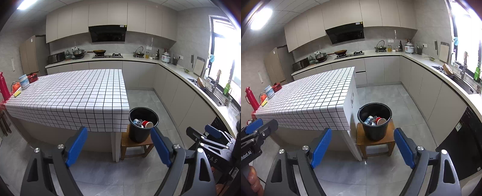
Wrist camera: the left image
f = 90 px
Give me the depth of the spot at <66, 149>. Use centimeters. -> 7.6 cm
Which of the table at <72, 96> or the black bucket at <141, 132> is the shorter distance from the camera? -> the table
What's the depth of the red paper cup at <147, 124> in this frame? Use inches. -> 26.6 in
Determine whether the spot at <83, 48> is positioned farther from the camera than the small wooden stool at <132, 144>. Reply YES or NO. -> YES
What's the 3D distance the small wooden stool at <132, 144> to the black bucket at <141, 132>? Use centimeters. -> 19.2 cm
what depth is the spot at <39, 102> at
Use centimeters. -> 46.9 cm
